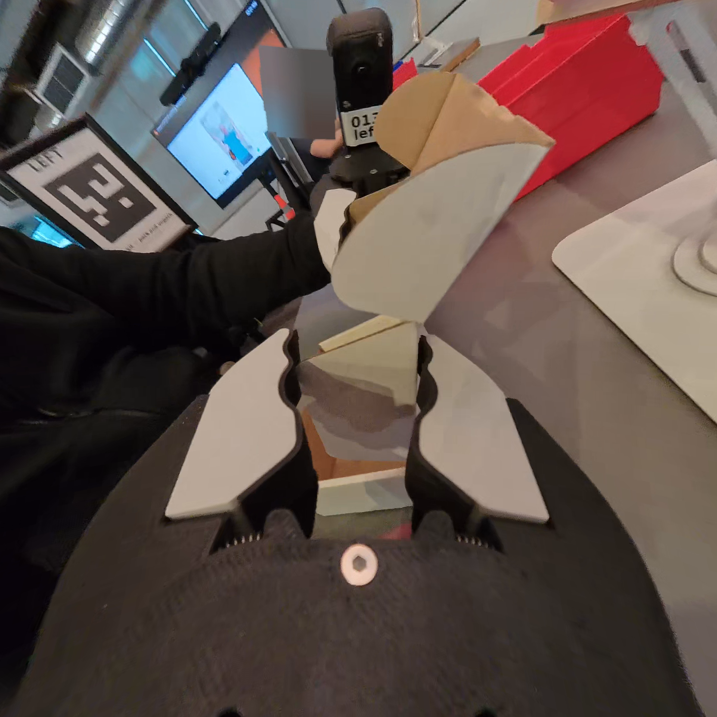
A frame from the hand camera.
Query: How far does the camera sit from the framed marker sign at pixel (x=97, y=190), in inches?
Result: Roughly 28.0 in from the viewpoint.
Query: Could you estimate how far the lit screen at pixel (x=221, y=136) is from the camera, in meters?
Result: I'd say 3.384 m.
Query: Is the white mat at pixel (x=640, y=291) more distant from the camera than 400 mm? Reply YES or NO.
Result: NO
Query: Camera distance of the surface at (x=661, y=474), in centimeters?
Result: Somewhere near 14.6 cm.
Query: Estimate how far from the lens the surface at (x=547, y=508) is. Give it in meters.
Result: 0.062 m or so.
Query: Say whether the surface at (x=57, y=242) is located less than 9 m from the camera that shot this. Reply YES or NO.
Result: YES
